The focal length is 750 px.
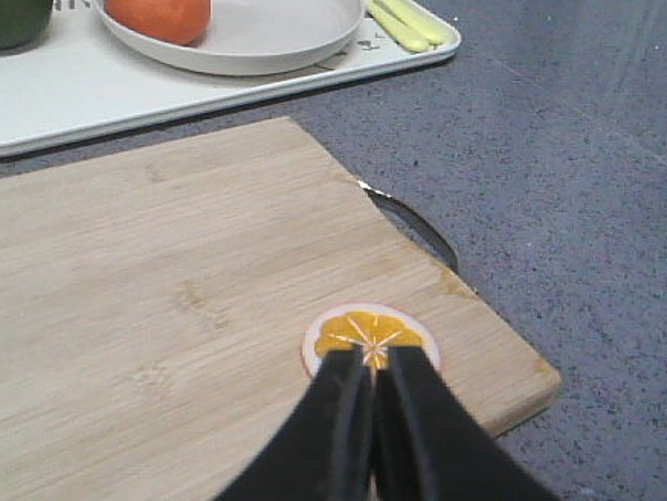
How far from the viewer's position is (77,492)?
10.33 inches

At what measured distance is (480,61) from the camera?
0.583 meters

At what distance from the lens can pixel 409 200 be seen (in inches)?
17.05

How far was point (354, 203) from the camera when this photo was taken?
0.399m

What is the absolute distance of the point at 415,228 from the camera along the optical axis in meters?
0.406

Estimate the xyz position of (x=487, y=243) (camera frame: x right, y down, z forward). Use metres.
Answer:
(0.085, -0.004, 0.409)

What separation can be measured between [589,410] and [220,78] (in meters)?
0.328

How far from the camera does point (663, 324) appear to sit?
1.220 feet

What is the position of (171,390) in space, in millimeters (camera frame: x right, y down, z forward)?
(-62, 54, 297)

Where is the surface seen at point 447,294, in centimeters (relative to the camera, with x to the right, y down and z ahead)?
(5.4, 2.1, 35.1)

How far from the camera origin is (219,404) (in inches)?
11.58

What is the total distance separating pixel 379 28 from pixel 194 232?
31.1 cm

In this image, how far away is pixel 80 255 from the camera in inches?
13.80

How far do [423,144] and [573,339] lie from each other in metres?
0.177

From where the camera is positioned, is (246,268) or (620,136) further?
(620,136)

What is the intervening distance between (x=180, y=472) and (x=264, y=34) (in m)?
0.391

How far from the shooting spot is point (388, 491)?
0.353ft

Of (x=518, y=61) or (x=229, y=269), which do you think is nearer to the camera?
(x=229, y=269)

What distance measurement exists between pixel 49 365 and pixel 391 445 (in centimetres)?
23.0

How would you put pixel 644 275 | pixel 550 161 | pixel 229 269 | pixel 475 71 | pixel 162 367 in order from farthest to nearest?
pixel 475 71, pixel 550 161, pixel 644 275, pixel 229 269, pixel 162 367

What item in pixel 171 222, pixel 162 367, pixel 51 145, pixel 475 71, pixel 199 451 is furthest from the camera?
pixel 475 71

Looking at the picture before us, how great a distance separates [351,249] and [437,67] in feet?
0.830

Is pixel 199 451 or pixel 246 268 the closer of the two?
pixel 199 451
